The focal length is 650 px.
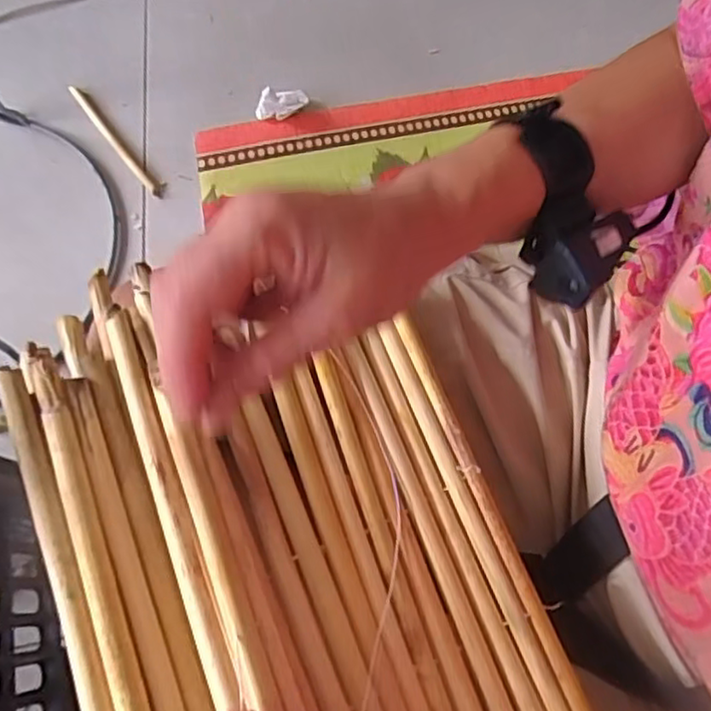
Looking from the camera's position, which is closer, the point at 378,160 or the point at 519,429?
the point at 519,429

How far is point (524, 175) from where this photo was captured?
0.288 metres

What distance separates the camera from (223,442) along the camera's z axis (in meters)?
0.347

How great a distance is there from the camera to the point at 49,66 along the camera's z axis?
75.9cm

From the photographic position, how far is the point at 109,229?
68.7cm

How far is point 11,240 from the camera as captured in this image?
66.2cm

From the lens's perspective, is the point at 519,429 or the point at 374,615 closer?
the point at 374,615

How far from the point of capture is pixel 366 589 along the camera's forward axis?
33.8cm

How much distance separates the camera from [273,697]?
281 mm

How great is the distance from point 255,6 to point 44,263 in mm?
410

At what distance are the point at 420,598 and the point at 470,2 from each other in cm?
76.6

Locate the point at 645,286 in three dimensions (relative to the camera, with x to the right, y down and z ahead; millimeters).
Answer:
(188, -44, 393)

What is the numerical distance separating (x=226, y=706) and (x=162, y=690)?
0.036 meters

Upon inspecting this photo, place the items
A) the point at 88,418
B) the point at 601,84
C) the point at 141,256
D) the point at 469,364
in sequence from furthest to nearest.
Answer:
the point at 141,256 > the point at 469,364 > the point at 88,418 > the point at 601,84

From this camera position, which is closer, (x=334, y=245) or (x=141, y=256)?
(x=334, y=245)

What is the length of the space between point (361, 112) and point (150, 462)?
1.632ft

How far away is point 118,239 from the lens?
2.247 ft

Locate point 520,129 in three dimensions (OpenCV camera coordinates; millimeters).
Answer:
(80, -109, 294)

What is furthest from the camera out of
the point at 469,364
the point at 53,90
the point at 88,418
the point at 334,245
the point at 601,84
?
the point at 53,90

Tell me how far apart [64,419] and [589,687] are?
33.1 cm

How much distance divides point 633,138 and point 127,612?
1.080ft

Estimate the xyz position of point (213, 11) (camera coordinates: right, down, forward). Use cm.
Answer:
(-17.5, -42.9, 79.4)

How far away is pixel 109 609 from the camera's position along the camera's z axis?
313 millimetres
